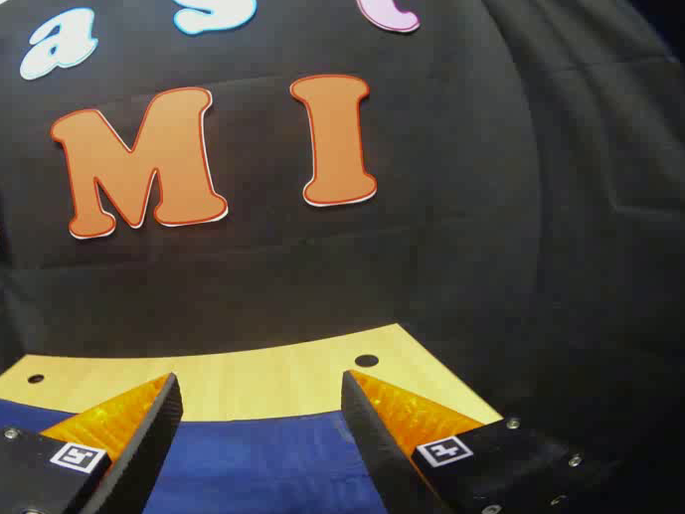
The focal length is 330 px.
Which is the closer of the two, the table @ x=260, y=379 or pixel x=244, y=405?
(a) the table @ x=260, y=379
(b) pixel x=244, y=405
b
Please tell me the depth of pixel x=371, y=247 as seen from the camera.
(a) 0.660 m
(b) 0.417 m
a
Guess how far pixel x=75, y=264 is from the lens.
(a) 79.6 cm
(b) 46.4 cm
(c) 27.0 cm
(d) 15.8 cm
b
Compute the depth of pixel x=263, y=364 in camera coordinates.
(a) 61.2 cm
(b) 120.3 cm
a
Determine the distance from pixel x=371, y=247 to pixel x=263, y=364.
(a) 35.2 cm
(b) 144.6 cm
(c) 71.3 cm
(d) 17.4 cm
a
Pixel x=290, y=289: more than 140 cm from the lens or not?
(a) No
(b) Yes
a
